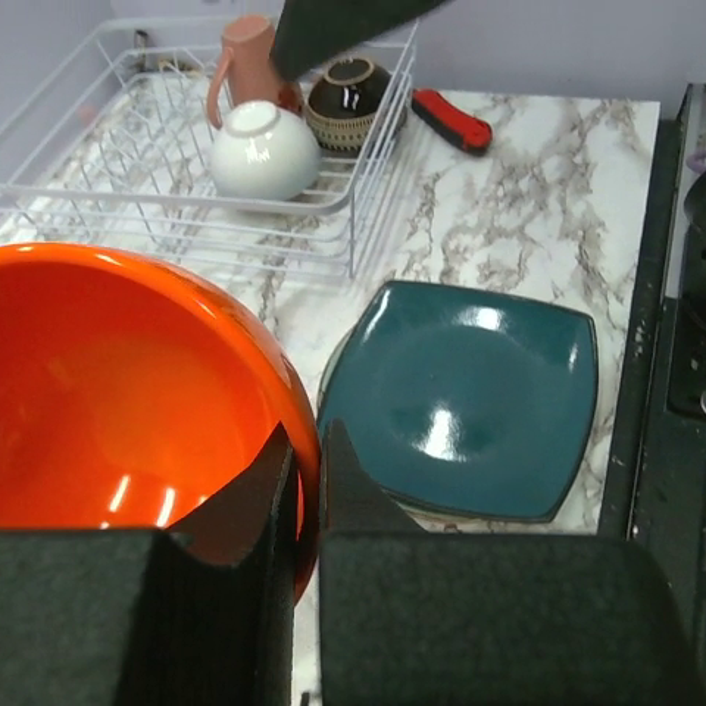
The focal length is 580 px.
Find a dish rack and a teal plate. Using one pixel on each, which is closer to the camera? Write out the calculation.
Dish rack: pixel (113, 133), depth: about 77.4 cm
Teal plate: pixel (459, 389), depth: about 42.4 cm
Compare the depths: 42.4 < 77.4
Closer to the camera: teal plate
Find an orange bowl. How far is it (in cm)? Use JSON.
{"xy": [55, 386], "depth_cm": 16.6}
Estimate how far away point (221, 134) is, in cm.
57.0
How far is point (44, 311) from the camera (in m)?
0.148
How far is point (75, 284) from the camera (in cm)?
14.2
